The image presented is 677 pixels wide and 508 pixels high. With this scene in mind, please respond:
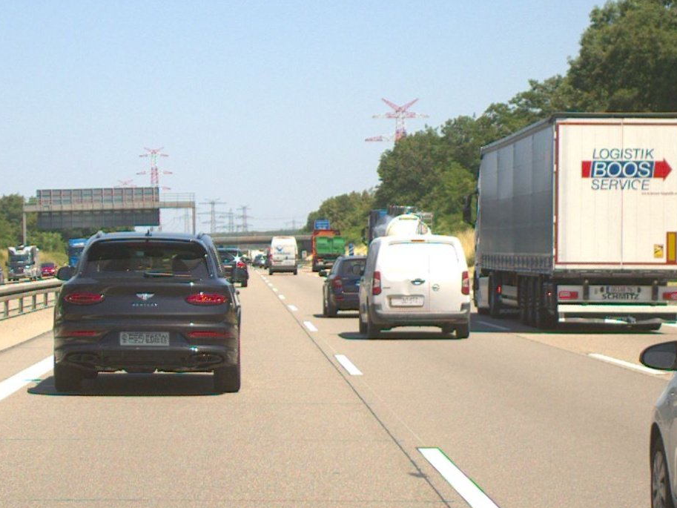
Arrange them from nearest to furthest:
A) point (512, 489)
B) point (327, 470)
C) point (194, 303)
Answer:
1. point (512, 489)
2. point (327, 470)
3. point (194, 303)

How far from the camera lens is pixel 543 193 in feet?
171

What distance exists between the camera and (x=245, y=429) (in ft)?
71.2

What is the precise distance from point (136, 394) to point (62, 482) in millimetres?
10379

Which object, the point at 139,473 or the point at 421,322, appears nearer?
the point at 139,473

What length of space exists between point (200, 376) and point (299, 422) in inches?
126

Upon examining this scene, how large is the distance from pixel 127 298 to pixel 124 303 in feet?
0.28

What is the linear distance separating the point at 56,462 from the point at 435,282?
80.9 feet

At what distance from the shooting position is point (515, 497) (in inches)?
624

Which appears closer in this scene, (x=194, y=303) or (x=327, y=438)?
(x=327, y=438)

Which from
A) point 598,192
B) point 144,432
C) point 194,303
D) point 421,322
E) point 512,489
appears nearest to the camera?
point 512,489

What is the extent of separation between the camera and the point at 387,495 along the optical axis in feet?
52.2

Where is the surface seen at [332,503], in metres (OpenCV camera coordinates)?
(-0.04, 1.50, 15.39)

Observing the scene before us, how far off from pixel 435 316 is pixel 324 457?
23538mm

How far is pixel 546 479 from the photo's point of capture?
674 inches

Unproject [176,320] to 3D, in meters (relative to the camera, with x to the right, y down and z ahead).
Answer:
(-1.56, 0.63, 24.39)

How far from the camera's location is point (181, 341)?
2425 cm

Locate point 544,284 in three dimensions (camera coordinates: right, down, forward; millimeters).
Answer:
(4489, 660, 55712)

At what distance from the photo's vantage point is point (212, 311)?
80.5 ft

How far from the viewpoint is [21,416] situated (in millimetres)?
23092

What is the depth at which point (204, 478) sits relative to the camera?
16925 mm

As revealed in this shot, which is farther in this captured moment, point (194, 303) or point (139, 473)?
point (194, 303)

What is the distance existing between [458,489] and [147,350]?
28.1ft
